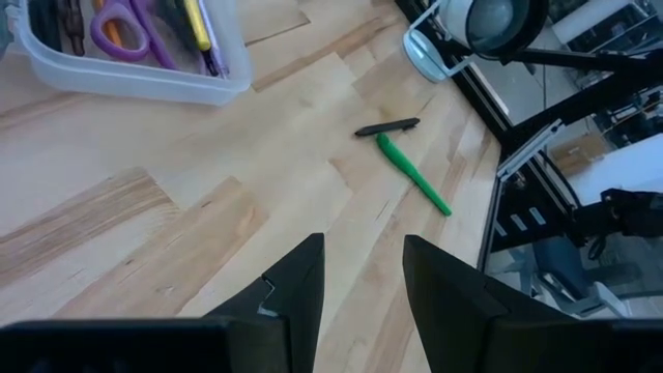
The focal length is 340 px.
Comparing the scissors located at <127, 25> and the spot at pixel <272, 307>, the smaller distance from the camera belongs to the spot at pixel <272, 307>.
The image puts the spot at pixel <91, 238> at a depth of 184 millimetres.
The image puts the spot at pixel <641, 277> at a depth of 1907 millimetres.
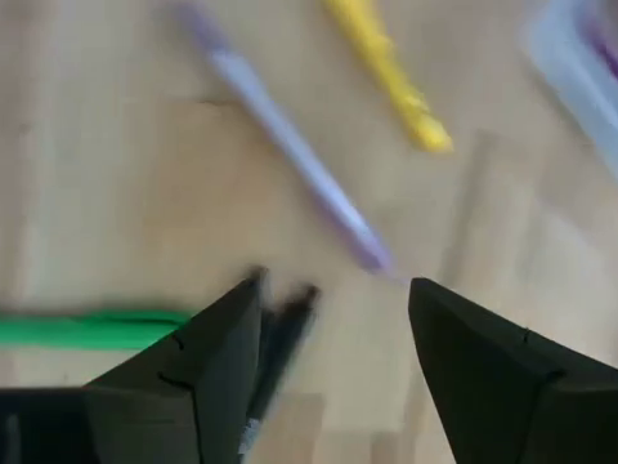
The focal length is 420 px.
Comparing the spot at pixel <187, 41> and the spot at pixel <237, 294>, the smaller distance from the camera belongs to the spot at pixel <237, 294>.
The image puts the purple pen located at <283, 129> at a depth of 175 millimetres.
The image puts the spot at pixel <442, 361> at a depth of 87 millimetres.
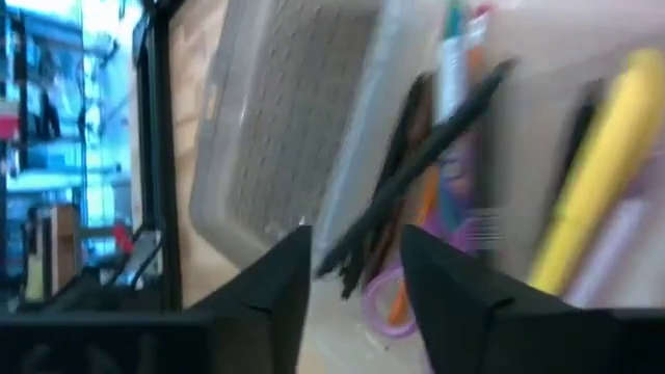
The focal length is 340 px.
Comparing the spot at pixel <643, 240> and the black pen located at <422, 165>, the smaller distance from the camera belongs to the spot at pixel <643, 240>.
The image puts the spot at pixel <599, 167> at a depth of 127 millimetres.
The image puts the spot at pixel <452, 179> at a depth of 172 millimetres.
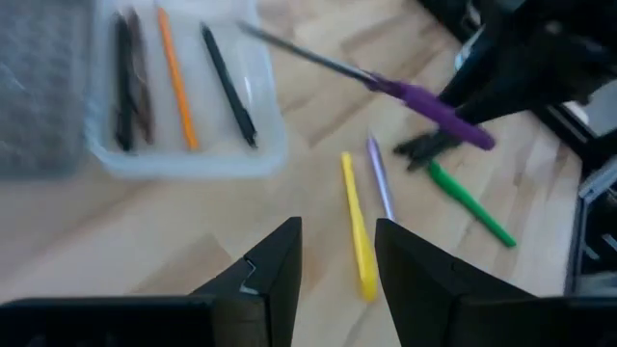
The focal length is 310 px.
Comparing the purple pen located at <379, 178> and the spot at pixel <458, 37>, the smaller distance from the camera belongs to the purple pen located at <379, 178>.
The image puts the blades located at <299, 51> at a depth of 363 millimetres.
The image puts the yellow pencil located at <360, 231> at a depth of 283 millimetres.
